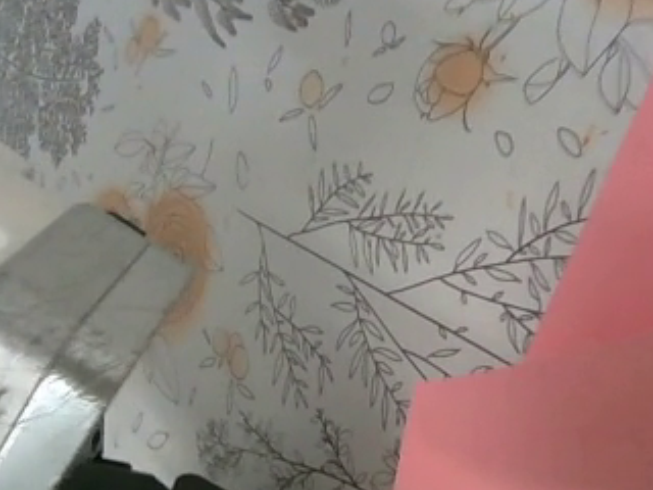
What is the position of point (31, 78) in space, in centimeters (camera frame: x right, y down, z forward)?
(-12.1, -6.8, 34.9)

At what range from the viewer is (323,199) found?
20.8 cm

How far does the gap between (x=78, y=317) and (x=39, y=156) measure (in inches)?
9.49

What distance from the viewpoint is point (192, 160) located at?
0.835ft

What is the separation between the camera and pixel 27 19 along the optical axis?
1.172 feet

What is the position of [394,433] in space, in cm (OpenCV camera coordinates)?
(1.6, 4.4, 18.3)

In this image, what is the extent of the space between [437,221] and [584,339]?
1.92 inches

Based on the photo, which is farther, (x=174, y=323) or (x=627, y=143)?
(x=174, y=323)

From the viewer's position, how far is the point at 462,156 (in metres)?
0.176

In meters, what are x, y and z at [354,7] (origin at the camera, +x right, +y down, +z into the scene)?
(0.007, -0.058, 0.206)

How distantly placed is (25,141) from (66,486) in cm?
21.7

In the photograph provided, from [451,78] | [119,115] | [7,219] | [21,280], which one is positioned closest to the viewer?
[21,280]

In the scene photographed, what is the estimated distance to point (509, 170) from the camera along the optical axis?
6.54 inches

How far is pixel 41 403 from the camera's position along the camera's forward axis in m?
0.115

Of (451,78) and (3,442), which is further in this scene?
(451,78)

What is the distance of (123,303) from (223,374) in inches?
4.55

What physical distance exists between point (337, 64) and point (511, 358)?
3.55 inches

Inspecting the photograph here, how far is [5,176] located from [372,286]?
8.4cm

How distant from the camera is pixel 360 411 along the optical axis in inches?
7.53

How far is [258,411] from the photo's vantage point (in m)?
0.220

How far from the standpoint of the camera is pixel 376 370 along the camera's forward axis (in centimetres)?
18.9

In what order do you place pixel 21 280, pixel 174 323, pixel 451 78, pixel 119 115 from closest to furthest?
pixel 21 280 → pixel 451 78 → pixel 174 323 → pixel 119 115

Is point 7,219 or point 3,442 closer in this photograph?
point 3,442
